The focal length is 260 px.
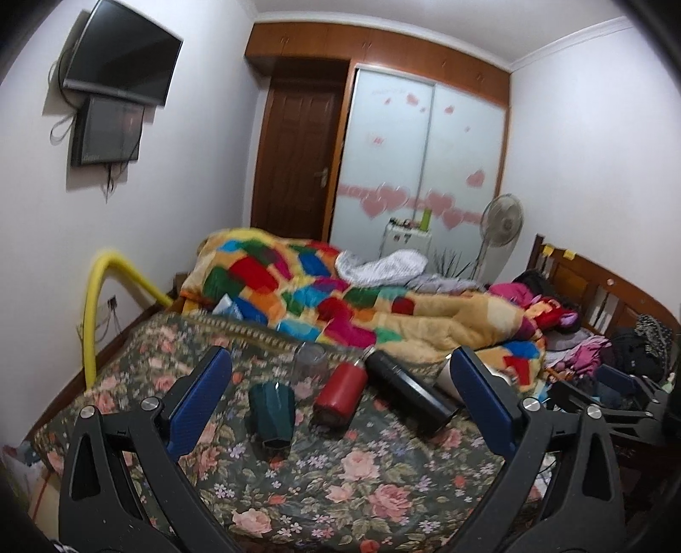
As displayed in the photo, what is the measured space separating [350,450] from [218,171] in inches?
92.90

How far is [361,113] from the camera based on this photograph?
1950mm

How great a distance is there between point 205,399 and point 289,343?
1.981ft

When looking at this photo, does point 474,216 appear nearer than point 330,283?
No

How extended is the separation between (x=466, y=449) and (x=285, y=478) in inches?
11.55

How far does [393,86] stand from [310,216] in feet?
5.423

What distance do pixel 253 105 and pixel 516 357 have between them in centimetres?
308.1

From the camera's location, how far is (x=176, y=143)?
4.269ft

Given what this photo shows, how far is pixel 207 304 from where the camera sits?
0.801 meters

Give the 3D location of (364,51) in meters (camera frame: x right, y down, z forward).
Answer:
(0.214, -1.969, 1.679)

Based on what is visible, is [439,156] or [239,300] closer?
[239,300]

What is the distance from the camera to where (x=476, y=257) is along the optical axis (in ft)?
7.567

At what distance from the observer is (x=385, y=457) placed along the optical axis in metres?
0.322

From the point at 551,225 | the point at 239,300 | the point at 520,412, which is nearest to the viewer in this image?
the point at 520,412

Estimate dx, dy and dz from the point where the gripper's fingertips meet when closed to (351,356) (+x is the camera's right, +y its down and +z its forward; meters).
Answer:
(0.027, 0.170, 0.501)

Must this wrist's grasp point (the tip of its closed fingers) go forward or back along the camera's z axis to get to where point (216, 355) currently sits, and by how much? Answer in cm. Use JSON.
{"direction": "back", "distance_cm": 3.2}

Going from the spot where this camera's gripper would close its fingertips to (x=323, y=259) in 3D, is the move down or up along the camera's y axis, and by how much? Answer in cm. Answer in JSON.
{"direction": "up", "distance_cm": 10.3}

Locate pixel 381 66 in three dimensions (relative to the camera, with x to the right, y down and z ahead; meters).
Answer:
(0.356, -1.816, 1.732)

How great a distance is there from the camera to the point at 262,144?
102.31 inches

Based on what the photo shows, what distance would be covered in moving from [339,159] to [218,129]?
1084 mm

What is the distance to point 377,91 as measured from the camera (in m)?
1.865

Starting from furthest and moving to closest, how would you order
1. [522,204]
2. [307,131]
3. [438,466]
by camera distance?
1. [307,131]
2. [522,204]
3. [438,466]

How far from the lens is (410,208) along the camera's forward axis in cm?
222.1

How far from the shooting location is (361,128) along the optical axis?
200.1 cm

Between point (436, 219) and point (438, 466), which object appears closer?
point (438, 466)

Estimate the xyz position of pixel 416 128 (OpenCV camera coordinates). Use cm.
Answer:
(66.4, -127.1, 196.6)

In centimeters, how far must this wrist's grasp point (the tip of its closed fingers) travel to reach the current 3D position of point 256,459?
30.6
